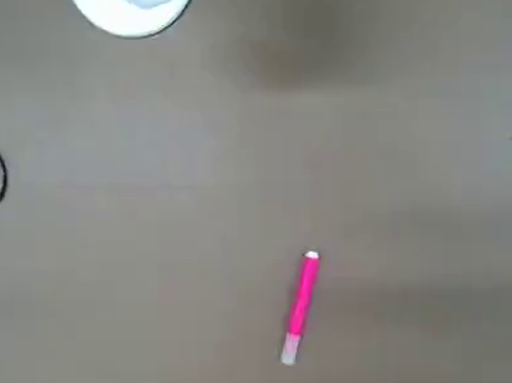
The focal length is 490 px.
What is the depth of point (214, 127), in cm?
53.3
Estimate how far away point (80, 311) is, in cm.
57.3
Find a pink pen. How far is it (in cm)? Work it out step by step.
Location: (301, 307)
Endpoints: (286, 365), (313, 250)
Apparent size = sqrt((313 - 286)^2 + (365 - 250)^2) = 118 px
Real size: about 13.6 cm
Depth = focal length * real size / apparent size = 490 * 13.6 / 118 = 56.5 cm
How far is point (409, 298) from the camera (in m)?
0.547
